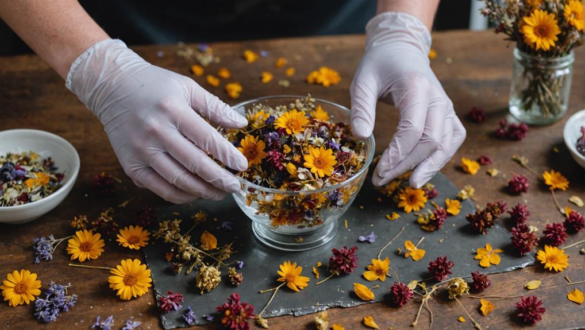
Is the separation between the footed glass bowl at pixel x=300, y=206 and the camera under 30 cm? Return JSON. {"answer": false}
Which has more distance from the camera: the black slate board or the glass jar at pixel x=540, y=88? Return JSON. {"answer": "glass jar"}
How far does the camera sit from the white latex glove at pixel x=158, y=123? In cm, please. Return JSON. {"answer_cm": 80.9}
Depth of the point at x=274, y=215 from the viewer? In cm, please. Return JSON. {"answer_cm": 78.8}
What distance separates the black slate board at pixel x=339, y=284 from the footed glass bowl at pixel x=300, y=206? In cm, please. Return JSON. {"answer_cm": 8.1}
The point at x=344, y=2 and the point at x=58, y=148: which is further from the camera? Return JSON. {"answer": "point at x=344, y=2"}
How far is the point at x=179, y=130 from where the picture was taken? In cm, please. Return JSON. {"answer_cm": 81.5}
